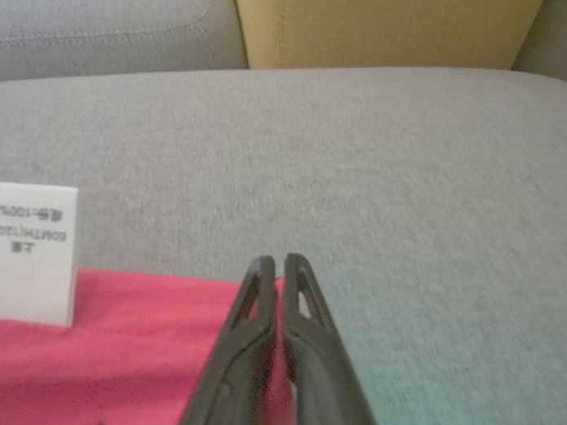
<question>What's the depth to point <170, 214>, in inches?</question>
<answer>7.4</answer>
<question>What's the depth to point <399, 318>, in inches?</question>
<answer>6.2</answer>
<question>What's the depth to point <135, 173>, in inches?</question>
<answer>8.2</answer>
<question>What's the depth to point <37, 28>, in inches?</question>
<answer>16.6</answer>
<question>What's the depth to point <64, 24>, in inches?</question>
<answer>16.8</answer>
